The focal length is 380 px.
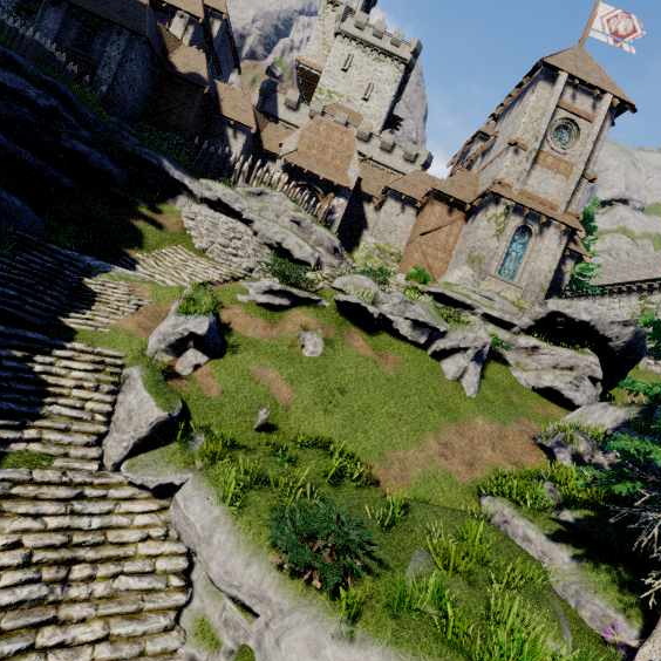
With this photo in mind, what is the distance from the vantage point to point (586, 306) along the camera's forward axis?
20.4 meters

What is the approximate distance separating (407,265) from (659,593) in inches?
882

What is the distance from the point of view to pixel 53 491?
791 cm

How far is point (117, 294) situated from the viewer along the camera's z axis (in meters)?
13.7

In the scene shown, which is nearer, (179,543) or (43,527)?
(43,527)

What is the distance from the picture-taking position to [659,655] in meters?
6.42

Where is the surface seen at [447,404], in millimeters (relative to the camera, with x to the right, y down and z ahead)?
(4806, 3071, 15294)

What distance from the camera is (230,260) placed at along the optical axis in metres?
21.4

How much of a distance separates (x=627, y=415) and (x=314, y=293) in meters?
12.6

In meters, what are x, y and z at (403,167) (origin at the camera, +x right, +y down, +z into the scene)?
(8.81, -19.53, 45.18)

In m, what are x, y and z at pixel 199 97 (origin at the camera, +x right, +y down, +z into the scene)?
(-9.03, -16.10, 26.44)

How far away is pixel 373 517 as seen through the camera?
9024 mm

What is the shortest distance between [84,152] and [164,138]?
373 inches

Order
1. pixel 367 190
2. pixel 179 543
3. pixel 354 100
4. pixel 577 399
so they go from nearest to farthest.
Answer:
1. pixel 179 543
2. pixel 577 399
3. pixel 367 190
4. pixel 354 100

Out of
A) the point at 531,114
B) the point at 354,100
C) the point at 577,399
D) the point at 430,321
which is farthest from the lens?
the point at 354,100

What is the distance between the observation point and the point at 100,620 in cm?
682

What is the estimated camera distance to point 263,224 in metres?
21.4

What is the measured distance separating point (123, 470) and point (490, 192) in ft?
82.3

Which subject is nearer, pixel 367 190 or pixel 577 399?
pixel 577 399

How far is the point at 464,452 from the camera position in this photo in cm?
1337

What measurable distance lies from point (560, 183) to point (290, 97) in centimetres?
3208

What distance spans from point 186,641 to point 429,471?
7988 mm

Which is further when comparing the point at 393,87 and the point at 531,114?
the point at 393,87
